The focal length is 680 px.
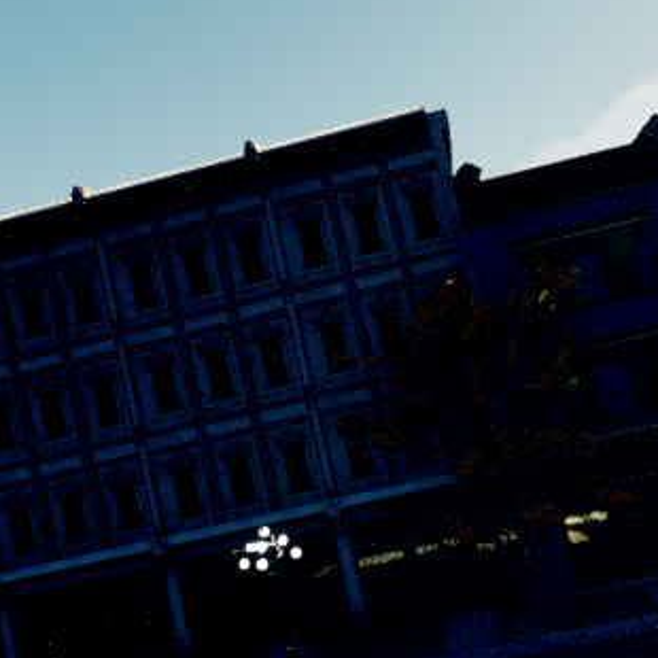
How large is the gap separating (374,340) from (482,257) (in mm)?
3700

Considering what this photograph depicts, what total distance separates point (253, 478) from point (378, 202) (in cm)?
845

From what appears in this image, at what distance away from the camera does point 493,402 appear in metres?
18.1

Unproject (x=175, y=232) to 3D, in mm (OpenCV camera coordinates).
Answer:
(-4226, -2629, 20176)

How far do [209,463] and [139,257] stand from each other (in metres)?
6.22

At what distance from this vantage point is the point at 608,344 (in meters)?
17.0

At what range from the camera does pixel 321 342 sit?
19090 millimetres

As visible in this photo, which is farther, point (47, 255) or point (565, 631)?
point (47, 255)

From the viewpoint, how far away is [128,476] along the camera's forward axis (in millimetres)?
19669

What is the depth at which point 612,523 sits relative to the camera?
16503mm

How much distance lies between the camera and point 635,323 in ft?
56.0

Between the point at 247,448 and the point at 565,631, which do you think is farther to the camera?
the point at 247,448

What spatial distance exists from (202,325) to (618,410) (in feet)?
38.1

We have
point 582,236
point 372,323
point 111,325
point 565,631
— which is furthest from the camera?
point 111,325

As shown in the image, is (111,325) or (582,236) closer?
(582,236)

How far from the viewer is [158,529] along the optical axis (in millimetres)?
19195

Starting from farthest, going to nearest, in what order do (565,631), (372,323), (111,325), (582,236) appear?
(111,325) > (372,323) > (582,236) > (565,631)

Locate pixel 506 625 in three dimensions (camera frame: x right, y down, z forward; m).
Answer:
(4.32, 7.21, 15.53)

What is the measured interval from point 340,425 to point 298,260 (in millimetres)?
4800

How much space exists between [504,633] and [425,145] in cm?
1287

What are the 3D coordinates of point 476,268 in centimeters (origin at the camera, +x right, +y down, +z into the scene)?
(396, -155, 1784)

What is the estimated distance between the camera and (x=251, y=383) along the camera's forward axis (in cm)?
1918

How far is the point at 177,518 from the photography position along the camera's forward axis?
19.3 meters
